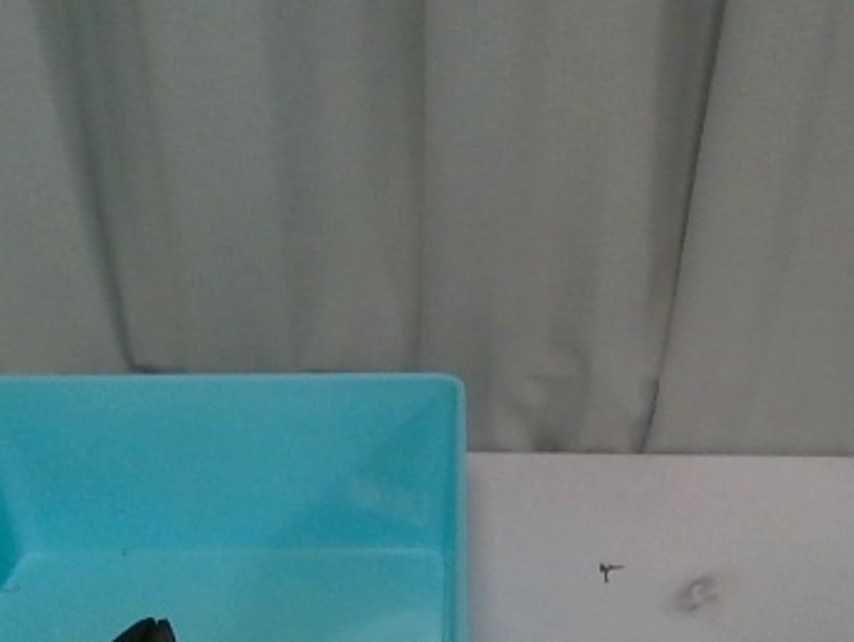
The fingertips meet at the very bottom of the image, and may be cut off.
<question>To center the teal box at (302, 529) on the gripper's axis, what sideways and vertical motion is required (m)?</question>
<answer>0.096 m to the left / 0.238 m down</answer>
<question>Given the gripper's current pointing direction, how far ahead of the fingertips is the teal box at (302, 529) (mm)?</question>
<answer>340 mm</answer>
